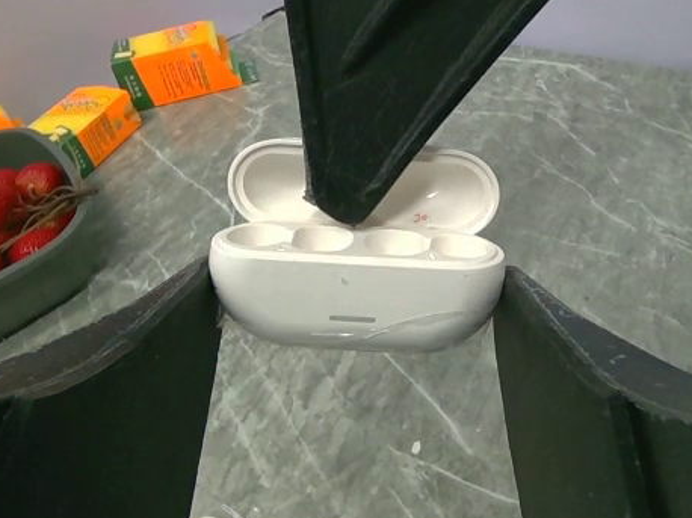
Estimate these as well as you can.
Q1. Would you mind estimating how wide the orange carton near x=180, y=62 is? A rough figure will do. Write numbers in words.
A1. nine centimetres

Q2. What's the range from the camera to the white charging case? A rough figure will do. Write numbers in words.
A2. thirteen centimetres

Q3. Quick question, how long is the orange carton near x=180, y=62? A rough figure will do. Write numbers in words.
A3. thirteen centimetres

